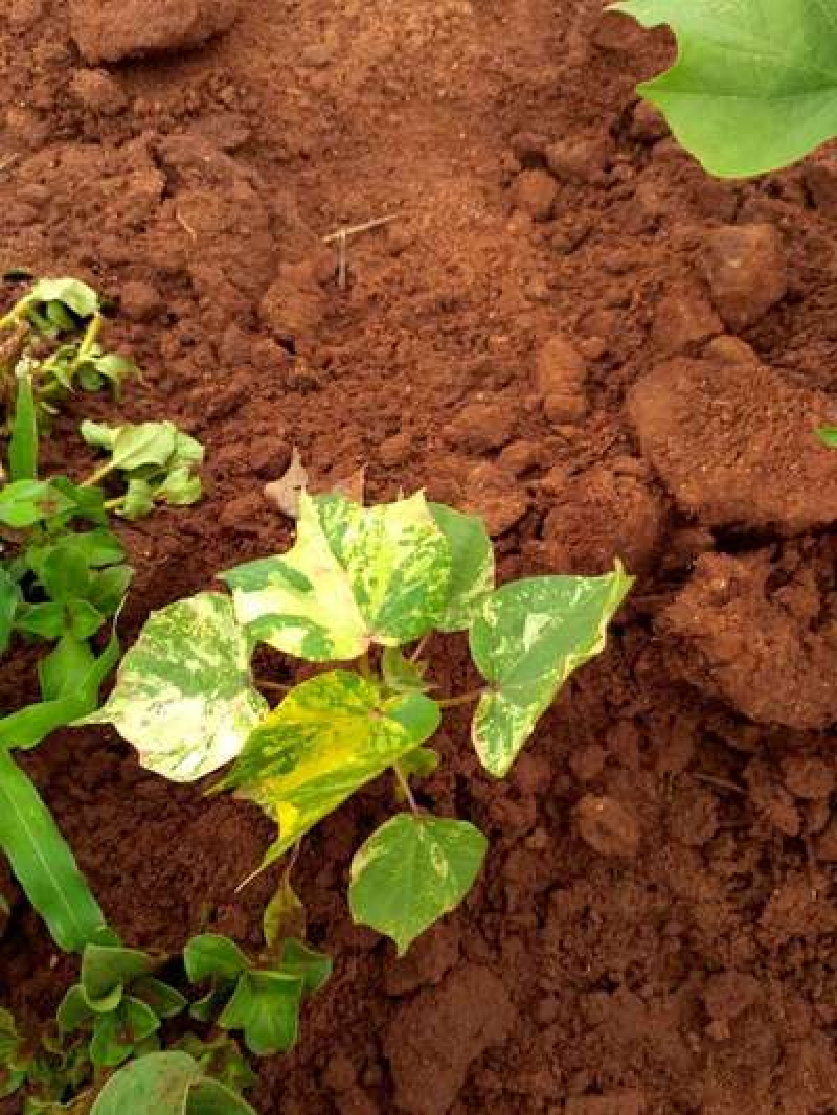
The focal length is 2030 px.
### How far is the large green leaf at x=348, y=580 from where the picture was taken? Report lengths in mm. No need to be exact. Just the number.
790

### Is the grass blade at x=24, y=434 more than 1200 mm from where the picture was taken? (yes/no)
no

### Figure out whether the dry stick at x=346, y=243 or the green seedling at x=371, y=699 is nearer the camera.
green seedling

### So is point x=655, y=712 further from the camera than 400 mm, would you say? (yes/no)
yes

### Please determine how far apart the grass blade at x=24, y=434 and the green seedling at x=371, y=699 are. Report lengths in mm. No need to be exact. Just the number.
252

